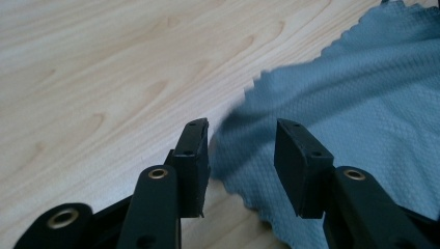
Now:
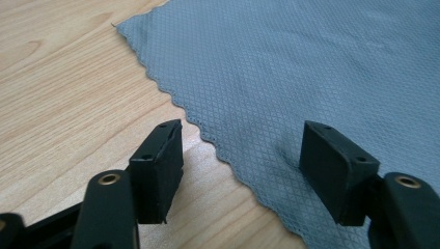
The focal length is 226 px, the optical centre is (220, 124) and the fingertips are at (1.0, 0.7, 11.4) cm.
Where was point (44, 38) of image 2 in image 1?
[105, 112]
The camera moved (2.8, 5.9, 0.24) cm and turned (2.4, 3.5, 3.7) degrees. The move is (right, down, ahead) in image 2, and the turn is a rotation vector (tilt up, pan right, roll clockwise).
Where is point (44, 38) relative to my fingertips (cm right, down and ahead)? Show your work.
In image 1: (105, 112)
Lens distortion: small
With the camera's turn undone = (105, 112) rotated by (-2.4, -3.5, -3.7) degrees = (87, 129)
Disparity in y = 129 − 38 = 91 px
Pixels from centre = 129 − 124 = 5 px
Depth = (focal length × move down − pixels from centre × move ahead) / disparity = (226 × 5.9 − 5 × 0.24) / 91 = (1333.4 − 1.2) / 91 = 1332.2 / 91 = 14.6 cm
Right of the camera = (x − centre x) × depth / focal length = (44 − 220) × 14.6 / 226 = -11.4 cm
Down from the camera = (y − centre y) × depth / focal length = (38 − 124) × 14.6 / 226 = -5.6 cm
Offset = (right, down, depth) − fingertips = (-11.4, -5.6, 14.6) − (1.0, 0.7, 11.4) = (-12.4, -6.3, 3.2) cm
Between the fingers? no
